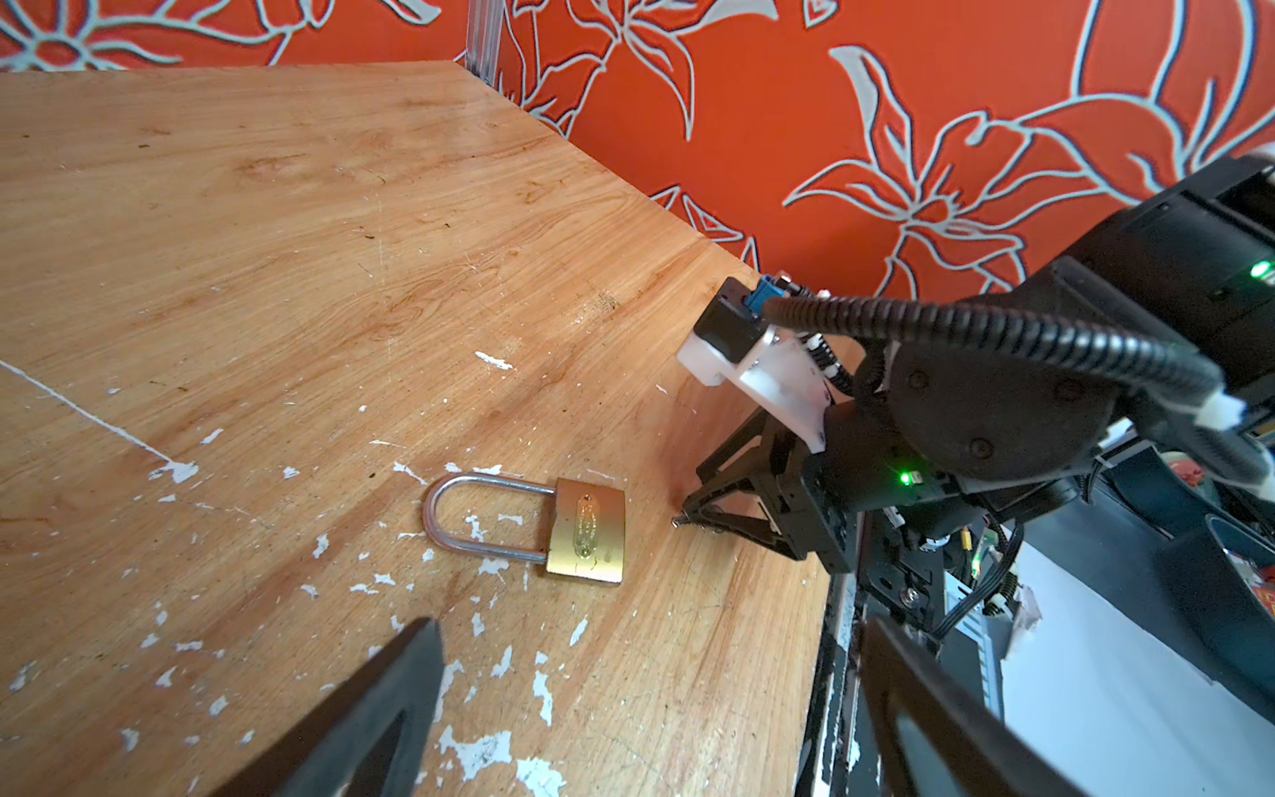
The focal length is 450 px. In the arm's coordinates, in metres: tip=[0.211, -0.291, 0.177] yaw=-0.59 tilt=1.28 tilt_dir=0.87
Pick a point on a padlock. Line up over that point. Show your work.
Padlock: at (586, 538)
Spot straight below the gripper: (516, 766)
Error right in the image ≈ 0.019 m
Error up in the image ≈ 0.098 m
Image right, in the arm's axes = (cos(yaw), sin(yaw)) = (cos(-0.59), sin(-0.59)) = (0.831, -0.556)
Image up, in the arm's axes = (-sin(yaw), cos(yaw)) = (0.556, 0.831)
Move = error right * image right + error up * image up = 0.019 * (0.831, -0.556) + 0.098 * (0.556, 0.831) = (0.070, 0.071) m
Goal = tip + move = (0.211, -0.291) + (0.070, 0.071) = (0.281, -0.220) m
Distance to move = sqrt(0.070^2 + 0.071^2) = 0.100 m
Lined up already (within 0.02 m)? 0.100 >= 0.02, so no
